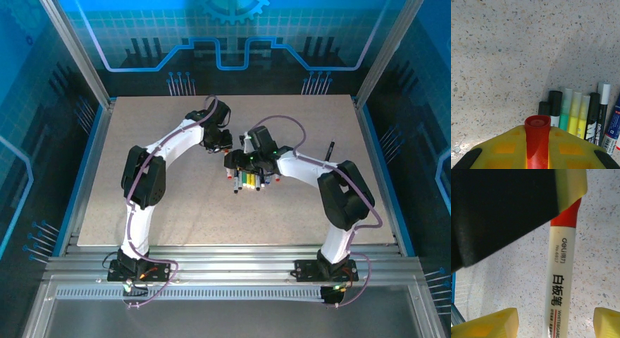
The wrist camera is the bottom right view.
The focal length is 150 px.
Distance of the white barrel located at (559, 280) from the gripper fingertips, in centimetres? approx. 2.3 centimetres
